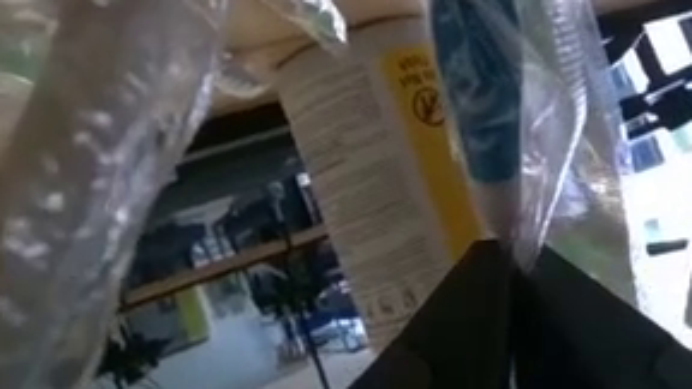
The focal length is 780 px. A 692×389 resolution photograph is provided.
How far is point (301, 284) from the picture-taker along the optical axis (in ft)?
11.652

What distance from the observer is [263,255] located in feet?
11.192

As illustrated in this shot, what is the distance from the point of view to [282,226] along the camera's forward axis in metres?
3.468

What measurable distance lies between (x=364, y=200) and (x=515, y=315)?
0.352 metres

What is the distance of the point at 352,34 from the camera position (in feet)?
1.455

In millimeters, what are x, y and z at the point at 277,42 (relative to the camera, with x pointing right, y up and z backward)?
(-36, 84, -426)

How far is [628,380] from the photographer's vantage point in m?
0.064

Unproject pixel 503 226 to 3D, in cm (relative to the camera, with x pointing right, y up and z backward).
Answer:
(2.1, -0.4, -9.9)

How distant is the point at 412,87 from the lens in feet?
1.461

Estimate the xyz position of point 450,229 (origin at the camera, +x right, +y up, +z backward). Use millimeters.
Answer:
(60, -19, -436)

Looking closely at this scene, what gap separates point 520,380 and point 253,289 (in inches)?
137.25

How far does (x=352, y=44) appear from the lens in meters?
0.442

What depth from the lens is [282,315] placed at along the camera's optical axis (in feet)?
11.822

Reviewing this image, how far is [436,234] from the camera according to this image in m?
0.433
